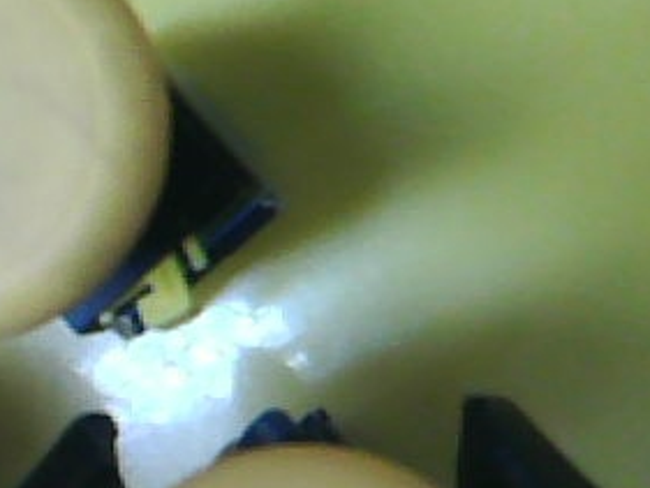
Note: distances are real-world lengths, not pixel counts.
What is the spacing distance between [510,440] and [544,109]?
0.264 ft

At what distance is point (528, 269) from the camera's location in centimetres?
17.2

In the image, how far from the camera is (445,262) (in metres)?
0.17

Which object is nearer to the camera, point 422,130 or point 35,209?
point 35,209

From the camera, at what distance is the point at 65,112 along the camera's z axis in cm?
10.2

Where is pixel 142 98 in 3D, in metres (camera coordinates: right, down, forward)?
(-0.017, -0.013, 0.104)

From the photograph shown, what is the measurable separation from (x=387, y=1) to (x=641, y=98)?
4.1 cm

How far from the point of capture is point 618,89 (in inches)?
6.78

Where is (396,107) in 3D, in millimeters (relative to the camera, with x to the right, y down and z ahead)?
(11, -21, 175)

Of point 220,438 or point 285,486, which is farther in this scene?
point 220,438

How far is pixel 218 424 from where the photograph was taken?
17.5 centimetres

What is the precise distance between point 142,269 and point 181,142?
18mm

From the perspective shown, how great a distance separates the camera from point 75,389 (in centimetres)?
17.8

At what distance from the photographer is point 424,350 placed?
0.17 m

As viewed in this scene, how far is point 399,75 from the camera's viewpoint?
0.574ft

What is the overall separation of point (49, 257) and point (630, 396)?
99mm

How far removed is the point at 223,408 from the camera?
17.5cm

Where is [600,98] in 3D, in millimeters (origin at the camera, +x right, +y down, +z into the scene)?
(41, -22, 172)

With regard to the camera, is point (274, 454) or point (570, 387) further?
point (570, 387)

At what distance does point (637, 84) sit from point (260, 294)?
65mm

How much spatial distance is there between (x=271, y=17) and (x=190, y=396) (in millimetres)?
60
